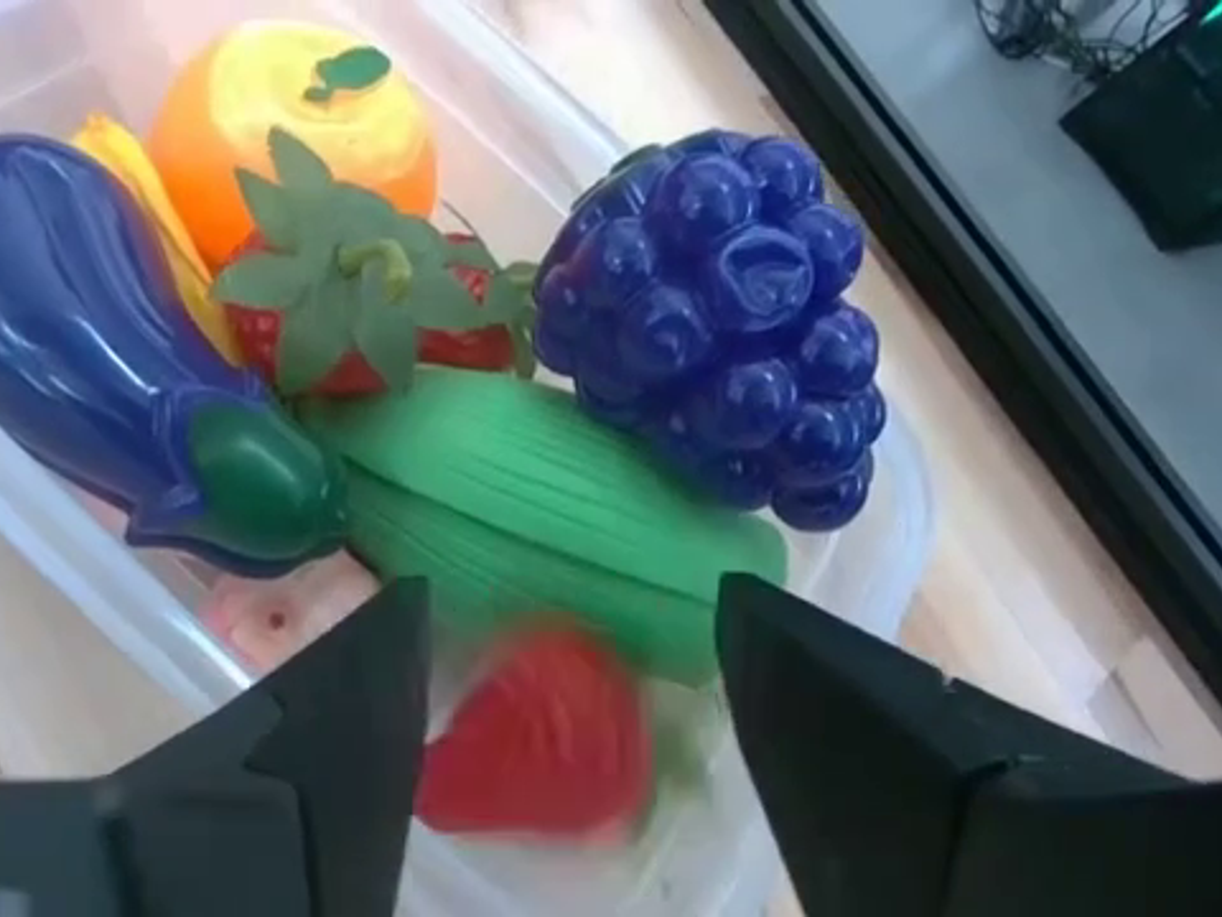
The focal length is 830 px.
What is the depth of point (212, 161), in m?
0.133
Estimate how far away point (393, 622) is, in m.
0.089
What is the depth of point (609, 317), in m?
0.121
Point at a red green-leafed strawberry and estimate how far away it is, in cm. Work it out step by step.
Location: (535, 767)
Edge pixels: (532, 833), (543, 627)
Apparent size = sqrt((543 - 532)**2 + (833 - 627)**2) = 206 px
Real size ~ 3.2 cm
Distance = focal length * real size / apparent size = 830 * 3.2 / 206 = 12.9 cm
